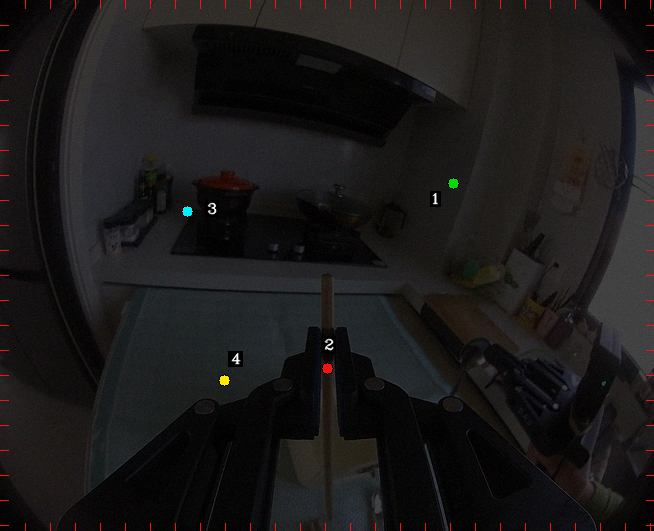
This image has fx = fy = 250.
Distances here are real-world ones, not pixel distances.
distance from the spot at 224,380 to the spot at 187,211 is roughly 82.6 cm
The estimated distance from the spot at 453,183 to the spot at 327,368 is 106.1 cm.
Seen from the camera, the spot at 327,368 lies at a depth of 12.1 cm.
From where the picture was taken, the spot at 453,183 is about 93.2 cm away.
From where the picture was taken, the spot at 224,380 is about 43.7 cm away.
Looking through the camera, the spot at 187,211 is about 97.7 cm away.
